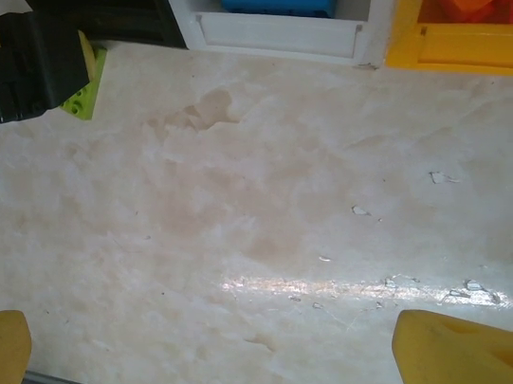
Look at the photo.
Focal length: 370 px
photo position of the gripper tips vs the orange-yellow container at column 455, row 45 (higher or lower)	Lower.
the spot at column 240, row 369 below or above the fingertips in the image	Below.
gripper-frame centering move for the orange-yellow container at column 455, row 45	11.8 cm to the right, then 5.7 cm up.
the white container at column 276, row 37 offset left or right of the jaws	3.8 cm to the right.
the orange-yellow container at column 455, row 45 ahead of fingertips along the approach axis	12.1 cm.
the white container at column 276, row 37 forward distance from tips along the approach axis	16.1 cm.
